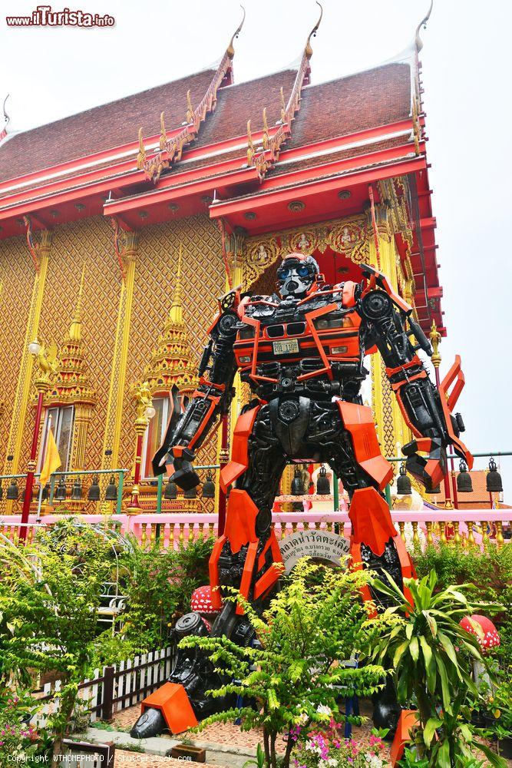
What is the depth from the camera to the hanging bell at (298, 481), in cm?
702.3
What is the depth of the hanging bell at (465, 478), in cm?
622.7
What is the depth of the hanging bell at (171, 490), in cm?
789.8
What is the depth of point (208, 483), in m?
7.703
